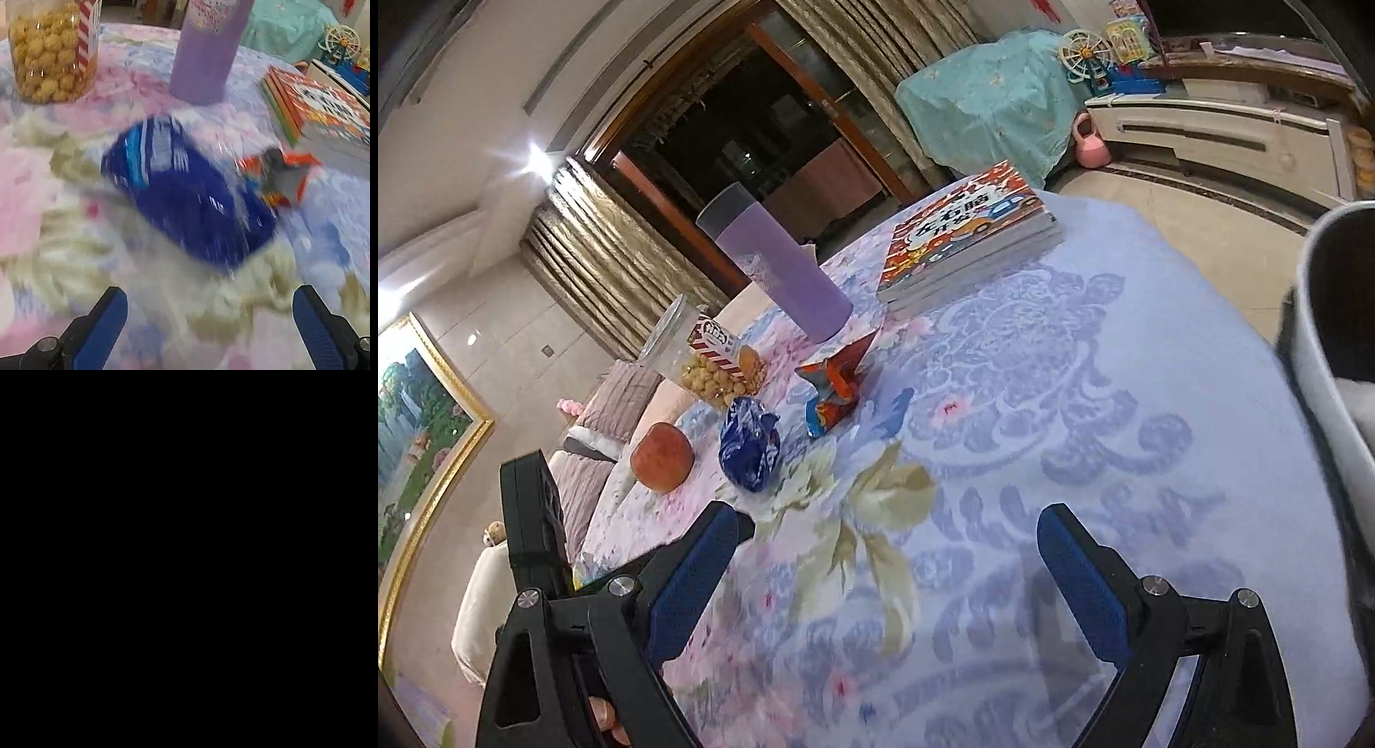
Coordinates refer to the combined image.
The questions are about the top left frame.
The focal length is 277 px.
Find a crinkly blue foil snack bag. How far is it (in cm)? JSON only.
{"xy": [185, 193], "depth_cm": 12.7}
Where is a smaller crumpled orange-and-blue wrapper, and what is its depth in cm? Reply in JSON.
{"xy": [281, 176], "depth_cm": 18.7}
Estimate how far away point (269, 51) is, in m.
1.434
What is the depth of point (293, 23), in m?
1.368
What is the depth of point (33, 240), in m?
0.135
